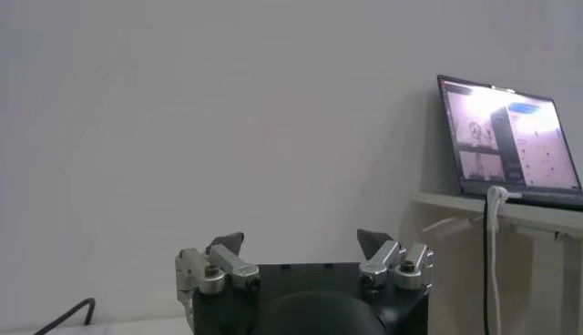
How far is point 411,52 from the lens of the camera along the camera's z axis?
632 millimetres

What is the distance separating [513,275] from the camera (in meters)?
0.56

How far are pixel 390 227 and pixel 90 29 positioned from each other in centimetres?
60.9

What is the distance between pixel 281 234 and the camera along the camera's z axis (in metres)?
0.54

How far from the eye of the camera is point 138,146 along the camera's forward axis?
45.3 centimetres

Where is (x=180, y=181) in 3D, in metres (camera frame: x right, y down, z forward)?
(-0.182, 0.017, 0.481)

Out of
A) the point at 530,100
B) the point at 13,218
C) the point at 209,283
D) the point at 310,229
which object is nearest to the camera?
the point at 209,283

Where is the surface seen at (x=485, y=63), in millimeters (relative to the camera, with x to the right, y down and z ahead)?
(450, -254, 705)

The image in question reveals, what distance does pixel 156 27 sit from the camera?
45.1cm

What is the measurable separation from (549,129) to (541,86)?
138 millimetres

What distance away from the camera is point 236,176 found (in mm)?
511

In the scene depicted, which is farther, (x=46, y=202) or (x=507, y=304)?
(x=507, y=304)

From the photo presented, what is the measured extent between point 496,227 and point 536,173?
0.33m

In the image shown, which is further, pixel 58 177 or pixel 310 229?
pixel 310 229

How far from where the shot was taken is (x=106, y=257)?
17.81 inches

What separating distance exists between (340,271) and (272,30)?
1.560 feet

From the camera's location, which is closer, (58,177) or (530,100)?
(58,177)

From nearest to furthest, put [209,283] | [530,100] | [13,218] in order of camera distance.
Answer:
[209,283] → [13,218] → [530,100]

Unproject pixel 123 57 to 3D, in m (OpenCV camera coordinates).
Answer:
(-0.251, -0.165, 0.438)

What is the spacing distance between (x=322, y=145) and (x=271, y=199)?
13.8 centimetres

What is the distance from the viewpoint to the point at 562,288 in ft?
1.58

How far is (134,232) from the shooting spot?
46.4cm

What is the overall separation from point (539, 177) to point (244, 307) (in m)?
0.76
